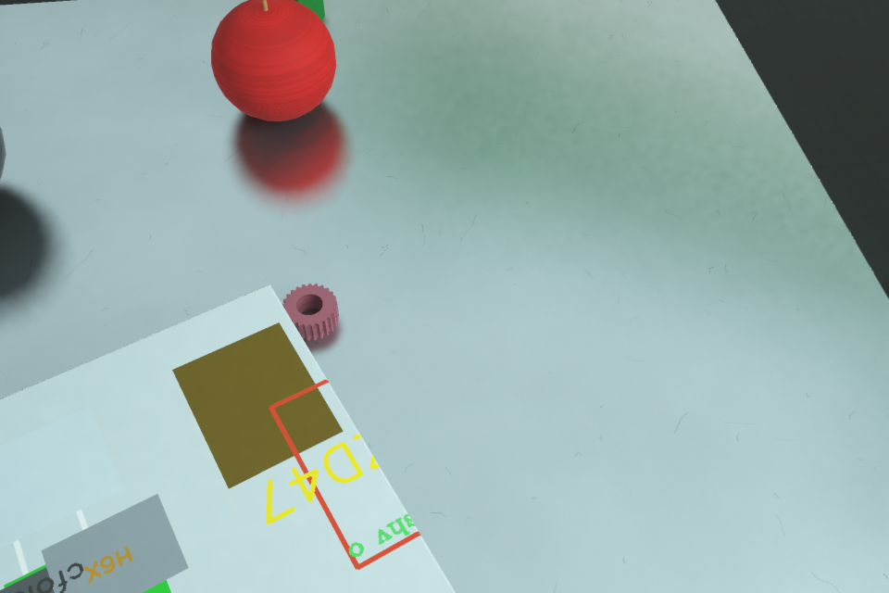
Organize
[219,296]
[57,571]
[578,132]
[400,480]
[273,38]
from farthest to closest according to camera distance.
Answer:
[578,132], [273,38], [219,296], [400,480], [57,571]

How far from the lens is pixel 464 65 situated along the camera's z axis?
494mm

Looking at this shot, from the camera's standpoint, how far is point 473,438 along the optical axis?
1.126 feet

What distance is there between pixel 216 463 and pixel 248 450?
0.035ft

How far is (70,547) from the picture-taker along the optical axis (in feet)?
0.83

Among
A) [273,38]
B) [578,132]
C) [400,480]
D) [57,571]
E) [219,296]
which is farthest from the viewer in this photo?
[578,132]

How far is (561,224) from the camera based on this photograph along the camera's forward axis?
41.7 centimetres

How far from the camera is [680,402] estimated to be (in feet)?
1.16

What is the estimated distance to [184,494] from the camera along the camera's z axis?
26.5cm

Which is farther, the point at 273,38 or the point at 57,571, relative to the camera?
the point at 273,38

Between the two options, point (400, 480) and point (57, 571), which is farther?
point (400, 480)

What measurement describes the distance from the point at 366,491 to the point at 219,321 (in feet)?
0.29

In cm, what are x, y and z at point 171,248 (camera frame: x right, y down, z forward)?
(-13.1, -2.3, 40.4)

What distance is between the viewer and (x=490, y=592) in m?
0.30

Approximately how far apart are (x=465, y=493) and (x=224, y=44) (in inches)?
9.94

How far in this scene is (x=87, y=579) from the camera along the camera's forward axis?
249mm

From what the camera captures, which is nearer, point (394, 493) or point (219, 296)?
point (394, 493)

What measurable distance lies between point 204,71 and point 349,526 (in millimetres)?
323

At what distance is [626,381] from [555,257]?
0.07m

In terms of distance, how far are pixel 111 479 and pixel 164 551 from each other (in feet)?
0.10

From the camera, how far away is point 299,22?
0.42 meters

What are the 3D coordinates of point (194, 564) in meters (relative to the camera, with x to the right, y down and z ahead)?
(-0.074, 0.080, 0.252)

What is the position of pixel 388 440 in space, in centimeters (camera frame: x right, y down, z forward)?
(-2.3, 5.8, 34.2)
